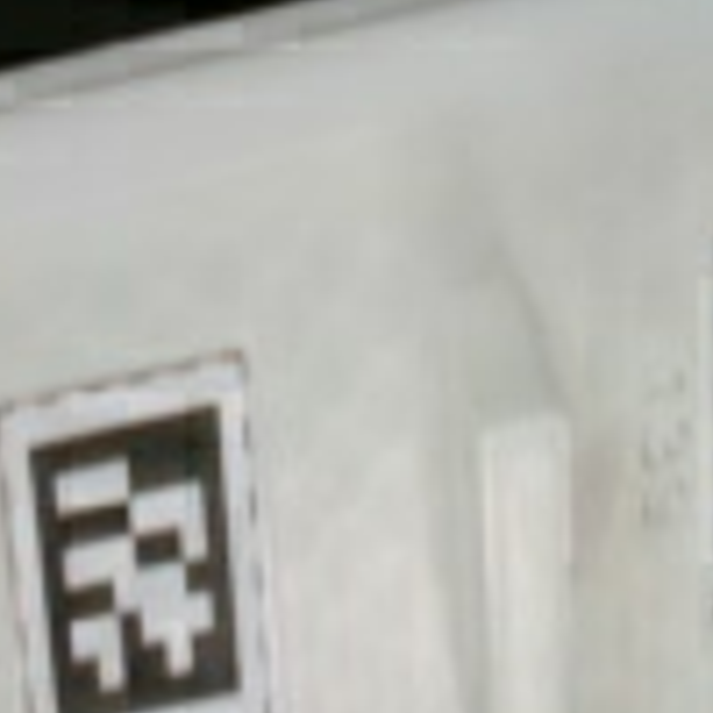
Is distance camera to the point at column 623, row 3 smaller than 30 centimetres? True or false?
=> True.
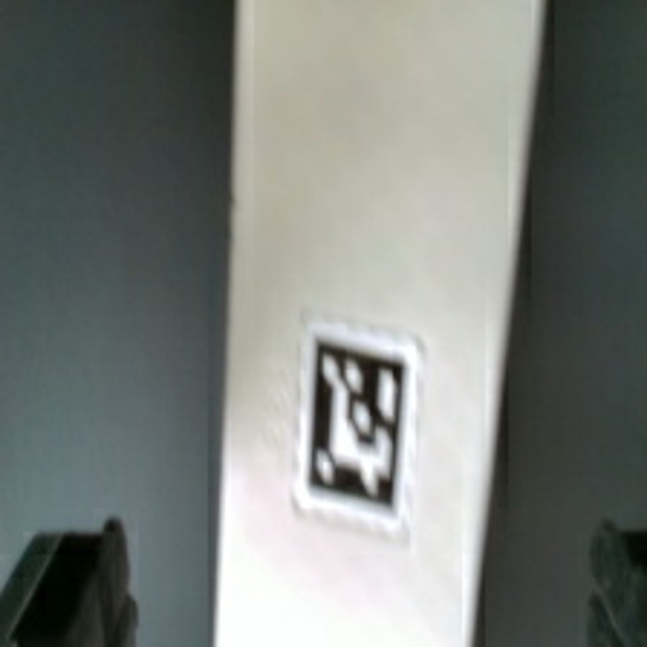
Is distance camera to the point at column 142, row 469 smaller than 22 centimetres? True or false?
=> True.
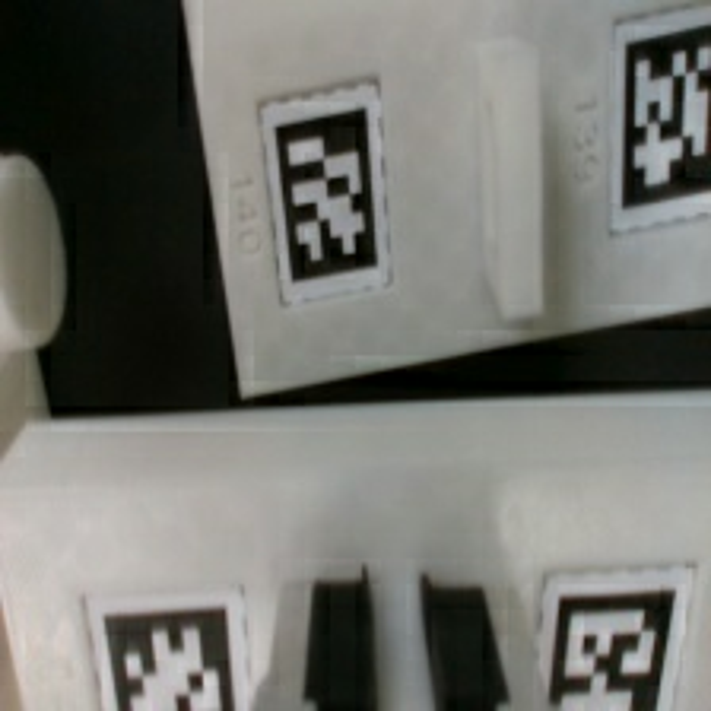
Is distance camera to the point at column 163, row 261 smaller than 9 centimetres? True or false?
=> False.
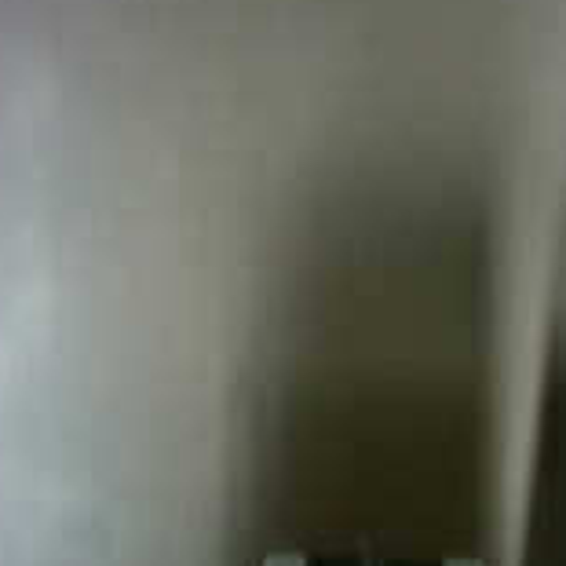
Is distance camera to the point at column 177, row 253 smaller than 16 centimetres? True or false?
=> True.
